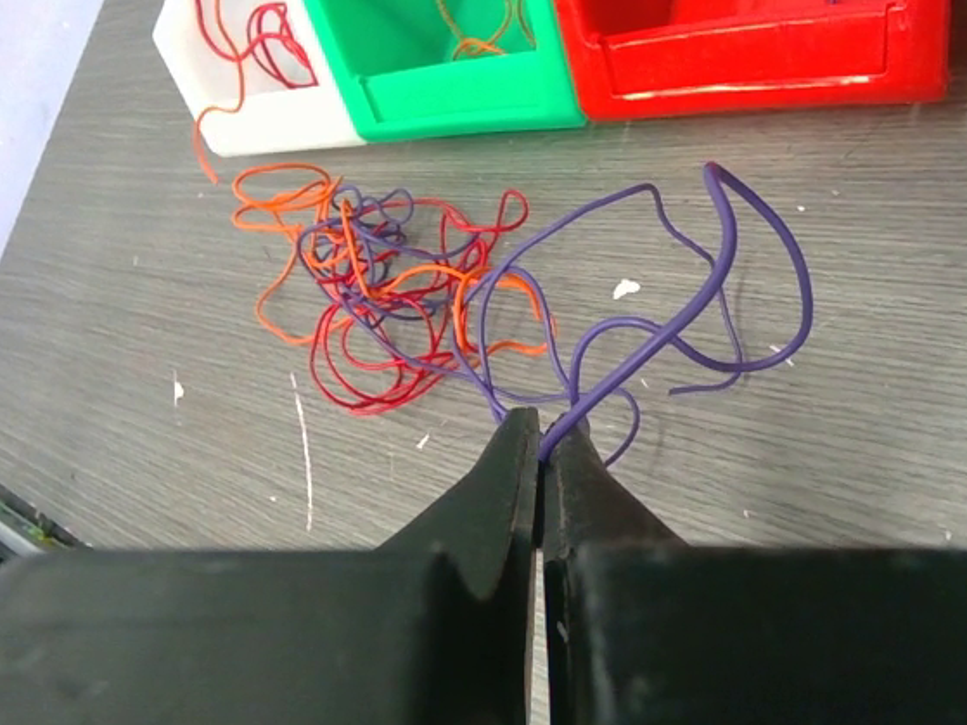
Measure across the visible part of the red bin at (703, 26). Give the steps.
Actual size ≈ 11.9 cm
Edges: (559, 17), (948, 17)
Size in pixels = 948 − 559 = 389 px
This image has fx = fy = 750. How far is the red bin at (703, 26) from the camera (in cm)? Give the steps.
Distance from the camera = focal length × actual size ÷ size in pixels = 750 × 11.9 ÷ 389 = 22.9 cm
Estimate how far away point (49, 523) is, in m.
0.459
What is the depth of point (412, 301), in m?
0.329
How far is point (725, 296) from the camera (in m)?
0.257
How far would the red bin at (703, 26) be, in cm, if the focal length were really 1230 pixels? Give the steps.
Distance from the camera = focal length × actual size ÷ size in pixels = 1230 × 11.9 ÷ 389 = 37.6 cm
